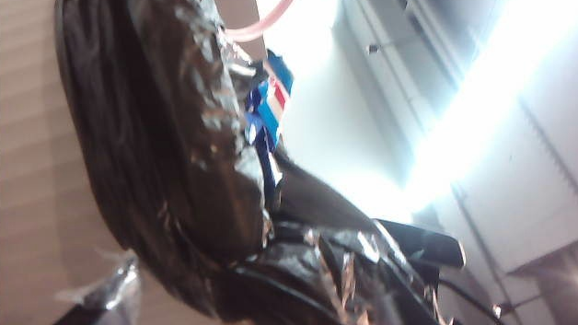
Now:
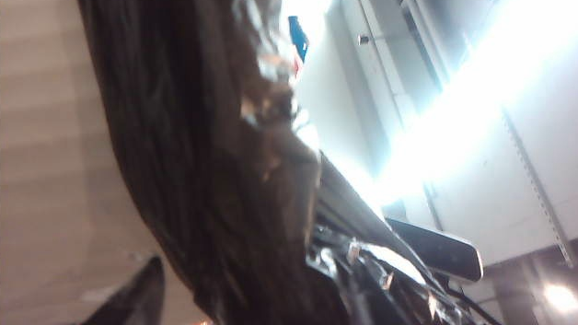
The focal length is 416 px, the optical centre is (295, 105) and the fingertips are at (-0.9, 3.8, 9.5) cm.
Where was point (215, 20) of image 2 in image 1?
[167, 92]
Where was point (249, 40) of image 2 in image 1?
[194, 102]
